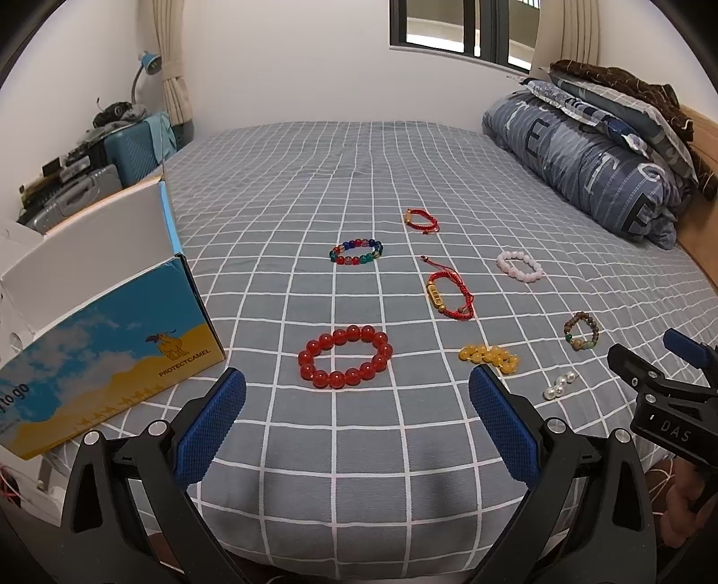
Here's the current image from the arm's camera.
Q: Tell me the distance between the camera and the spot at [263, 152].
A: It's about 83.8 centimeters away.
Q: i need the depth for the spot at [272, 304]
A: Depth: 28.0 centimeters.
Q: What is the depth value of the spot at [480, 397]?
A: 9.7 centimeters or so.
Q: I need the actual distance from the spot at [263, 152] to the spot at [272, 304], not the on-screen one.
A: Somewhere around 79.6 centimeters.
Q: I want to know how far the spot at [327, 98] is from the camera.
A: About 98.4 centimeters.
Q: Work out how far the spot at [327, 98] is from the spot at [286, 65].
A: It's about 25.6 centimeters.
